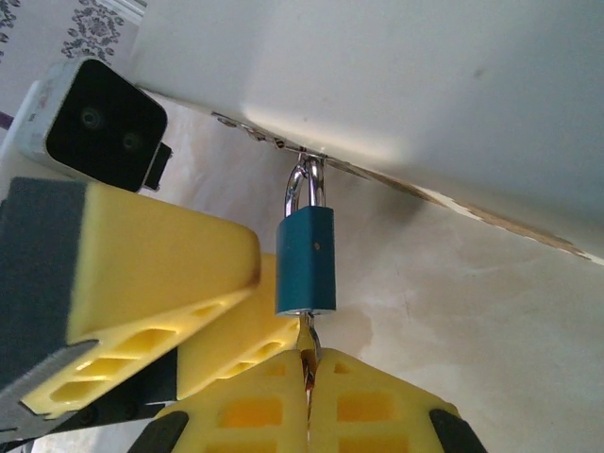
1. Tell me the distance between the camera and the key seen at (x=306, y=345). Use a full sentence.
In this image, the depth of the key seen at (x=306, y=345) is roughly 0.09 meters.
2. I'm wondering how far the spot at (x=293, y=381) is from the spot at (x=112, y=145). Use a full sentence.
As the crow flies, the spot at (x=112, y=145) to the spot at (x=293, y=381) is 0.12 meters.
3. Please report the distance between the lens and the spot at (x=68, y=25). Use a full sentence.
The z-distance from the camera to the spot at (x=68, y=25) is 0.59 meters.
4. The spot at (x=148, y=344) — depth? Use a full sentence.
Along the camera's viewing axis, the spot at (x=148, y=344) is 0.08 meters out.
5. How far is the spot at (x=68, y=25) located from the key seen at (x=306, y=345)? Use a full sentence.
From the spot at (x=68, y=25) to the key seen at (x=306, y=345) it is 0.73 meters.
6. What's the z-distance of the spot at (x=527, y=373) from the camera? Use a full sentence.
The depth of the spot at (x=527, y=373) is 0.09 meters.
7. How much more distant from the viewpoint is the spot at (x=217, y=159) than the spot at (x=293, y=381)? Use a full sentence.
The spot at (x=217, y=159) is farther from the camera than the spot at (x=293, y=381) by 0.20 meters.
